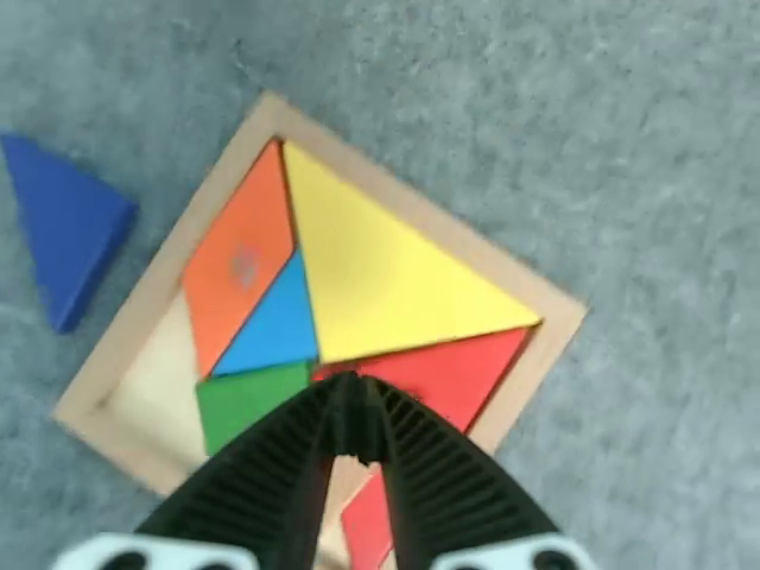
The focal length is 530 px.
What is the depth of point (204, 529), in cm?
7.9
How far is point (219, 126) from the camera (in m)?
0.18
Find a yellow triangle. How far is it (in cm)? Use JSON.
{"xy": [381, 279], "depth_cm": 16.6}
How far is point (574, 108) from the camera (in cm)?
17.5
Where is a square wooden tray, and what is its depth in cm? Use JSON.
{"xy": [553, 311], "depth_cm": 16.6}
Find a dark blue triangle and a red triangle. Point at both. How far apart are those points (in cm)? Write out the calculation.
Dark blue triangle: at (65, 227), depth ≈ 17.0 cm
Red triangle: at (450, 368), depth ≈ 16.5 cm
Gap across the image ≈ 12.9 cm
Depth gap = 17.0 - 16.5 = 0.5 cm
Total distance = sqrt(gap across the image^2 + depth gap^2) = sqrt(12.9^2 + 0.5^2) = 12.9 cm
